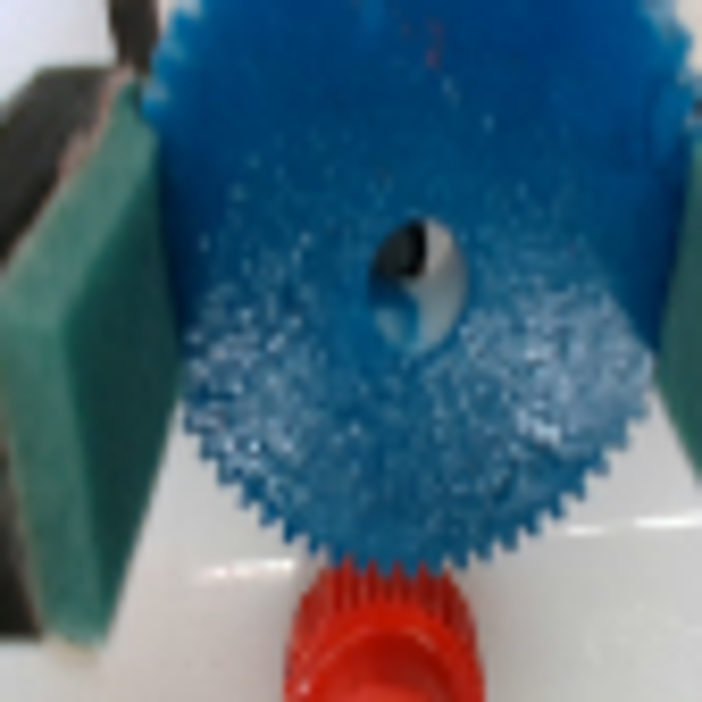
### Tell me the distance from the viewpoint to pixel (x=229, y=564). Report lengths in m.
about 0.339 m

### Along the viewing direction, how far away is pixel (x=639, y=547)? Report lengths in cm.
about 35.1 cm

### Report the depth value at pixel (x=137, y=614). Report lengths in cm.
about 34.3 cm

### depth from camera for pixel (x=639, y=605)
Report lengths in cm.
about 36.2 cm

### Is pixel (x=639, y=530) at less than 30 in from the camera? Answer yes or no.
yes

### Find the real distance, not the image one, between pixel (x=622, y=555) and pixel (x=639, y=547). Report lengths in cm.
about 1.1 cm

